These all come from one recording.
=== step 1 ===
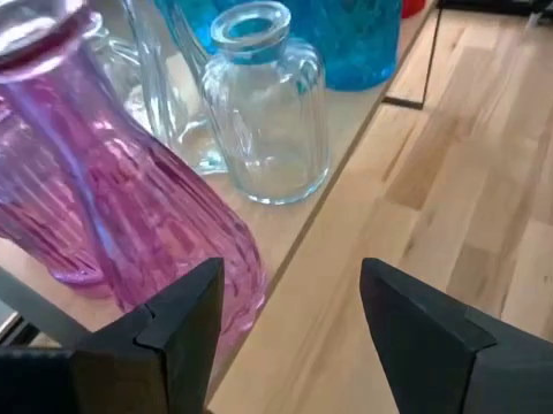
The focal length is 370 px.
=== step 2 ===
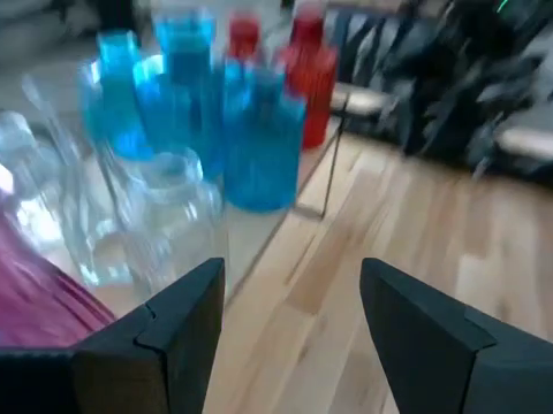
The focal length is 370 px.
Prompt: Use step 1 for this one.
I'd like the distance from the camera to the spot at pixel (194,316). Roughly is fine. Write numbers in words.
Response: Three inches.

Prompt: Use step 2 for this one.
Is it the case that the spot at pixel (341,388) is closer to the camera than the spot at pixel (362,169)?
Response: Yep.

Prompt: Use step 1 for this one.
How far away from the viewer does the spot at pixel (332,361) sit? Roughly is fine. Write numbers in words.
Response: Twelve inches.

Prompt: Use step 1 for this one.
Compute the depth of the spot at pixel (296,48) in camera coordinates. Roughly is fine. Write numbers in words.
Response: Seven inches.

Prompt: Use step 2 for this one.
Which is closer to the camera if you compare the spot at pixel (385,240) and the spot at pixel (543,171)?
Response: The spot at pixel (385,240).

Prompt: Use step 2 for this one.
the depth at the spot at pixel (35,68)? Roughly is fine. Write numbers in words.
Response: One hundred ten inches.

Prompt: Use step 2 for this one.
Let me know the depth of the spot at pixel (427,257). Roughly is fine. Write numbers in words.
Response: Nineteen inches.

